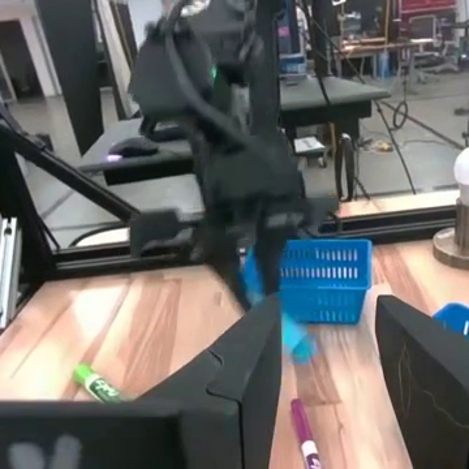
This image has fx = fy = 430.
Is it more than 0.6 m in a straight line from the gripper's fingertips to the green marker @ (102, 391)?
Nope.
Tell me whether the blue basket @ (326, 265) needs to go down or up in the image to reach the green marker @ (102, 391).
Down.
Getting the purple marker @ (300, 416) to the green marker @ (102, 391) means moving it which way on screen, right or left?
Left.
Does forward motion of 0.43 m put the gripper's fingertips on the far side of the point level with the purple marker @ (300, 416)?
Yep.
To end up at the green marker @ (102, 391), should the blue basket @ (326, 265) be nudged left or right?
Left.
